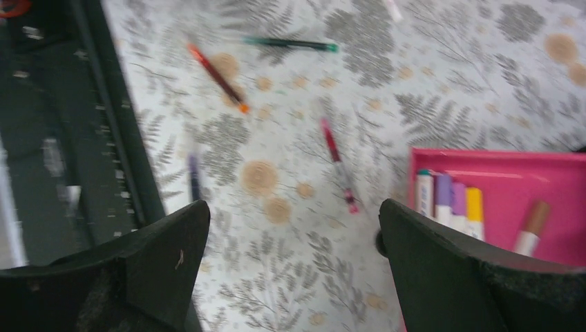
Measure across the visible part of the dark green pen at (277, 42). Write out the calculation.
Actual span ≈ 12.0 cm
Endpoints: (243, 39), (338, 48)
Apparent span = √((338 - 243)² + (48 - 39)²) = 95 px
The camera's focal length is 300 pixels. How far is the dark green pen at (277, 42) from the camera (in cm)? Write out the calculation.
Depth = focal length × actual span / apparent span = 300 × 12.0 / 95 = 37.9 cm
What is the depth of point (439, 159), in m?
0.275
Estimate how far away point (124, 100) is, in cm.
36.1
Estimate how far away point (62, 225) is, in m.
0.324
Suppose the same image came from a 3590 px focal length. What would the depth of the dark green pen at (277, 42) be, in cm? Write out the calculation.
Depth = focal length × actual span / apparent span = 3590 × 12.0 / 95 = 453.5 cm
